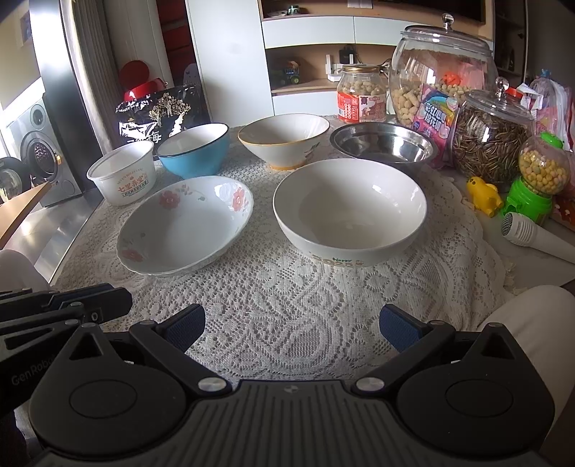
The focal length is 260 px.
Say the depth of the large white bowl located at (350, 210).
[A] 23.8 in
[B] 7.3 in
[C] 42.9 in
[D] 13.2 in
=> [D]
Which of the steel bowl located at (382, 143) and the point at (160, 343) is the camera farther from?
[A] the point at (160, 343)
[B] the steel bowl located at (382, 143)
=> [B]
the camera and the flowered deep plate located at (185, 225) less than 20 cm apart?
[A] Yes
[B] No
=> [B]
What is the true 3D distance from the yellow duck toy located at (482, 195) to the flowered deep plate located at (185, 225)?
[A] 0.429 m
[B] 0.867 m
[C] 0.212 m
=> [A]
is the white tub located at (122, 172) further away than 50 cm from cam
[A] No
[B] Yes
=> [A]
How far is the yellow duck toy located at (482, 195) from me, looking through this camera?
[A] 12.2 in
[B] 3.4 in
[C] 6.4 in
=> [A]
